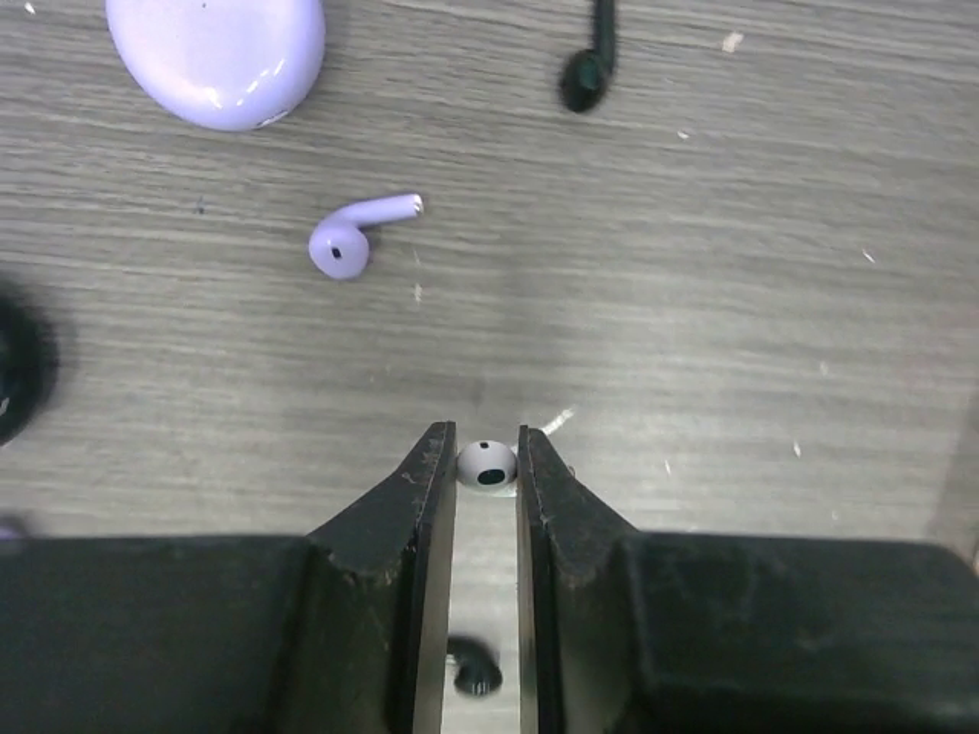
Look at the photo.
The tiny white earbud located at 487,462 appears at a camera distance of 14.1 centimeters.
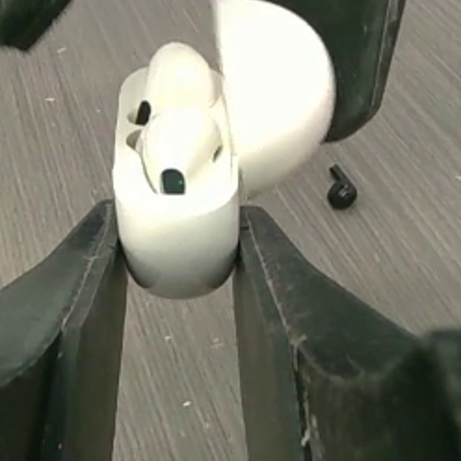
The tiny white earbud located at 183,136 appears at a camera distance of 11.5 centimeters.
